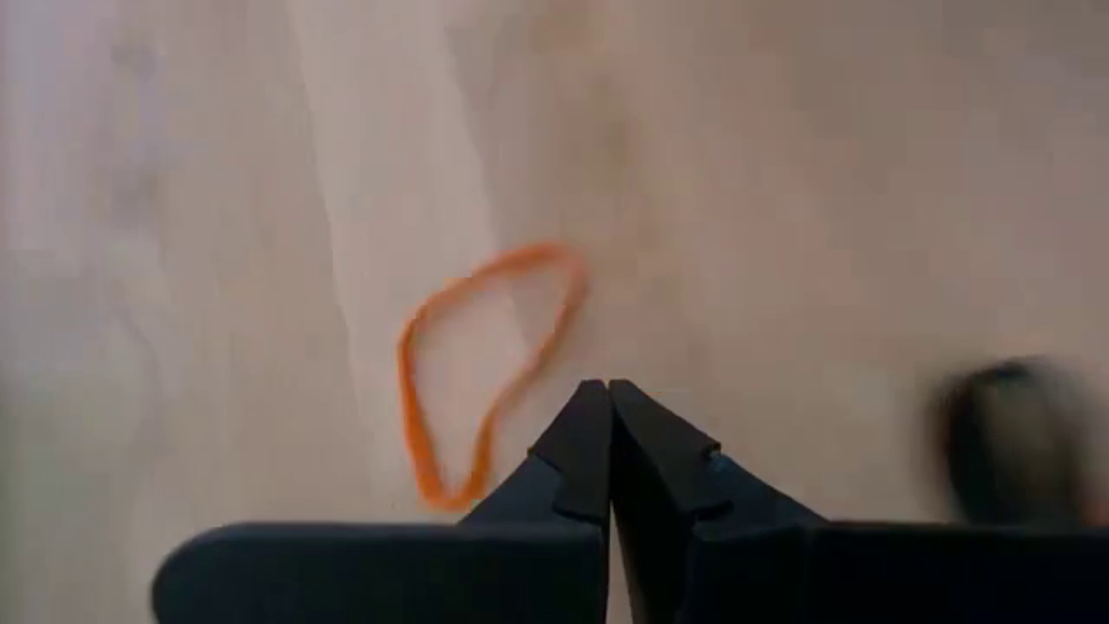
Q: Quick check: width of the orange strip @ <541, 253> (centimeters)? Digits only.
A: 3.6
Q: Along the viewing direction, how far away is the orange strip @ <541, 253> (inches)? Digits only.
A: 6.1
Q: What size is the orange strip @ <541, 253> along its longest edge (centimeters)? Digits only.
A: 6.5
